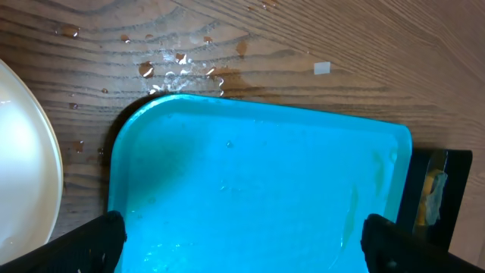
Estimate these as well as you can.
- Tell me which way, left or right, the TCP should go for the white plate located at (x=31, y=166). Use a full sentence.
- The lateral correction needed for the white plate located at (x=31, y=166) is to the left.
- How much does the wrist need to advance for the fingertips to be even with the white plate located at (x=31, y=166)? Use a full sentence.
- The white plate located at (x=31, y=166) lies ahead of the gripper tips, along the gripper axis, by 5.0 cm.
